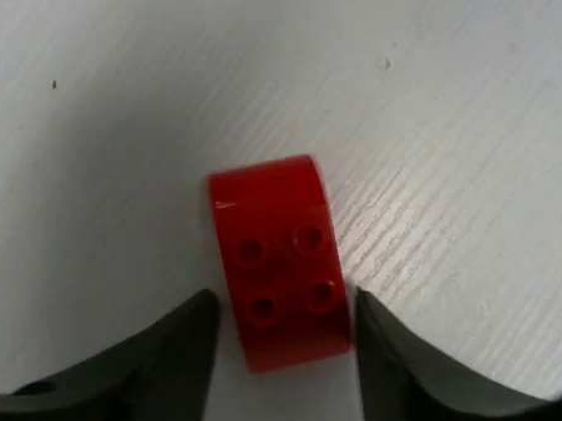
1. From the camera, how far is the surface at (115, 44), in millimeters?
149
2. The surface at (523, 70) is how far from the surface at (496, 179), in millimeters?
36
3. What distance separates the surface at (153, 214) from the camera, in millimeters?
149
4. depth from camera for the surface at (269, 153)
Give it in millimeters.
151
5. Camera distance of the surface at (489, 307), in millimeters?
154
